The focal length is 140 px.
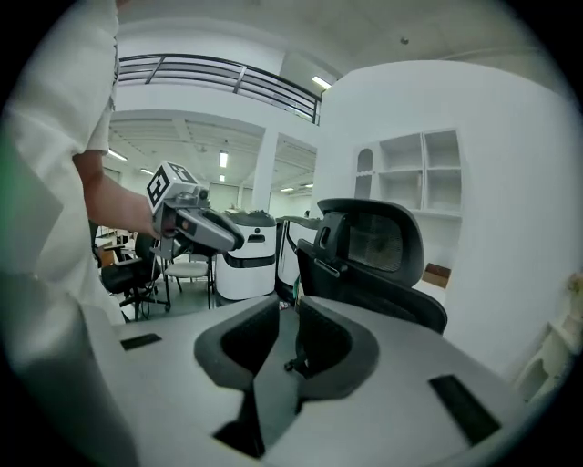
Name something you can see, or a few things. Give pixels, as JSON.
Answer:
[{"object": "headrest", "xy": [373, 242]}]

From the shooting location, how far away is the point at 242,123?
5.819 feet

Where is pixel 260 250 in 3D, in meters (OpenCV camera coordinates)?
(-0.287, 0.223, 1.294)

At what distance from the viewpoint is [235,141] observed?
110.32 inches

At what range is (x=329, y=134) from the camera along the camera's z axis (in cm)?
202.3

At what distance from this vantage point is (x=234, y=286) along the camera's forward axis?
1.16m

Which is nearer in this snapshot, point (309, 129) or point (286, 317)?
point (286, 317)

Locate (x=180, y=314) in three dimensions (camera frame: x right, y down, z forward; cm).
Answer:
(-111.7, 88.5, 103.1)

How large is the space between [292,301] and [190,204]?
5.433 ft

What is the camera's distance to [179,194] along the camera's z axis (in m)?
0.19

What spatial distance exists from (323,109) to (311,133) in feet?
2.12

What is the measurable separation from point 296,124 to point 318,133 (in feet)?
1.58

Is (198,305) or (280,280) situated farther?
(280,280)

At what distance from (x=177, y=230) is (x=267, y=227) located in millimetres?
1124

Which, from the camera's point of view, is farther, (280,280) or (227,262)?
(280,280)

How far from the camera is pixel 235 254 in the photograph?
1155mm

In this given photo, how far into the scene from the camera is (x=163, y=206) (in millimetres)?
165

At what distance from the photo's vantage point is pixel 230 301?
1.15 metres
